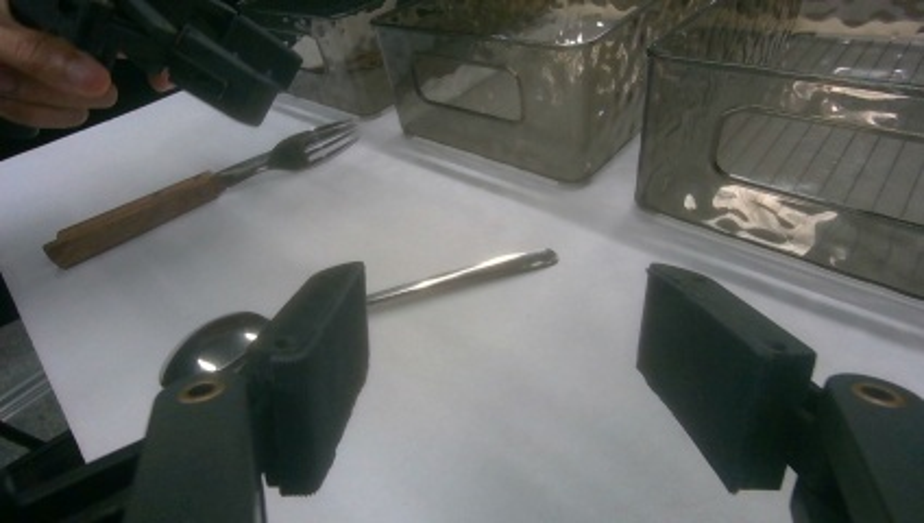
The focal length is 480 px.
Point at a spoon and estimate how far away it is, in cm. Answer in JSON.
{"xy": [212, 347], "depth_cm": 20.7}
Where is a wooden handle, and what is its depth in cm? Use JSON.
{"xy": [88, 238], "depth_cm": 28.3}
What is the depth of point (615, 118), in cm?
25.7
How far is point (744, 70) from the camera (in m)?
0.166
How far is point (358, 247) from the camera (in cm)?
25.3
